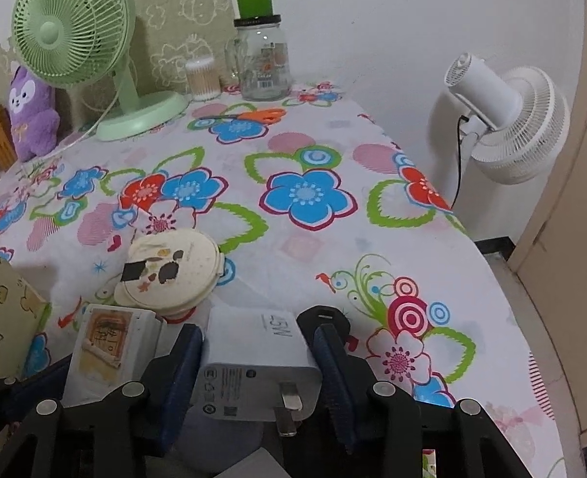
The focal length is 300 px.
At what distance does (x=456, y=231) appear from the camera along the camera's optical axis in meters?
0.218

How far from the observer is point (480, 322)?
160 millimetres

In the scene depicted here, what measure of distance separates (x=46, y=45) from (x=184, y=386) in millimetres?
442

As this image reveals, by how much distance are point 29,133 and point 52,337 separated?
480 mm

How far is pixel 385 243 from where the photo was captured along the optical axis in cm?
21.1

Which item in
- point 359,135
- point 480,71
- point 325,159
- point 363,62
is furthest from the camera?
point 363,62

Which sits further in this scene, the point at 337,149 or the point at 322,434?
the point at 337,149

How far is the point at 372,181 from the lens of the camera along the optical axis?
26.6 cm

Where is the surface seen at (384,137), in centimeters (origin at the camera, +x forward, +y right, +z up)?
(33.3, 11.1, 12.1)

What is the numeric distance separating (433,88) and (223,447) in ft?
2.475

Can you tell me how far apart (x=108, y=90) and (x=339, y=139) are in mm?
488

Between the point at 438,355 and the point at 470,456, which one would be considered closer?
the point at 470,456

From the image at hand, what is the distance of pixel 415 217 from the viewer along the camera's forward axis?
230 millimetres

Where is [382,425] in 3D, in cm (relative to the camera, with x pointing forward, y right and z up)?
(6.6, 2.5, -4.9)

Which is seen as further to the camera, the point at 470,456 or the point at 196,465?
the point at 196,465

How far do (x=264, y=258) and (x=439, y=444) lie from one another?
161mm

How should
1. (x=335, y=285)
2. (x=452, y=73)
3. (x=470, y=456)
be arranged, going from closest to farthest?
(x=470, y=456)
(x=335, y=285)
(x=452, y=73)

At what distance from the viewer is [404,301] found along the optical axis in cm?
17.6

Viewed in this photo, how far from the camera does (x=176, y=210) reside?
24.5 cm

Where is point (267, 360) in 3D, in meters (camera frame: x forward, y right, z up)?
(0.102, -0.009, -0.044)

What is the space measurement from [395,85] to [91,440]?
0.721 meters

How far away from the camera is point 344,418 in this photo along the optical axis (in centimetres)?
7.3

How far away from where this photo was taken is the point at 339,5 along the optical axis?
44.6cm
